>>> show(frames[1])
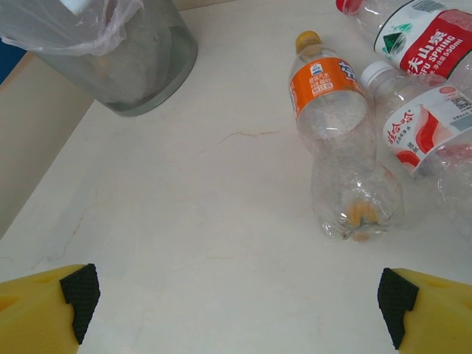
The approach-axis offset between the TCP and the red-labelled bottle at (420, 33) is 0.241 m.
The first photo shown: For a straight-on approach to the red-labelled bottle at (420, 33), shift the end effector 0.175 m to the right and 0.072 m up.
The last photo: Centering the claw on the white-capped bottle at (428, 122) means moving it 0.147 m to the right and 0.010 m up.
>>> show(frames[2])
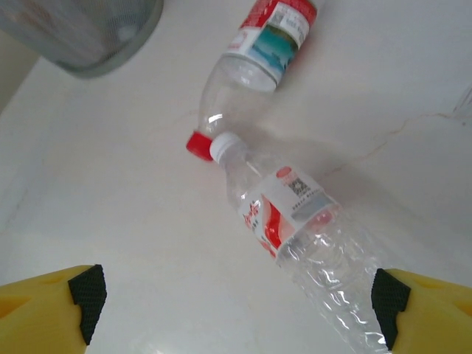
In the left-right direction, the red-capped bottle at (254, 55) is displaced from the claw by 0.016 m to the right.
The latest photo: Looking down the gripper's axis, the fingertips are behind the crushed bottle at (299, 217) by 0.099 m.
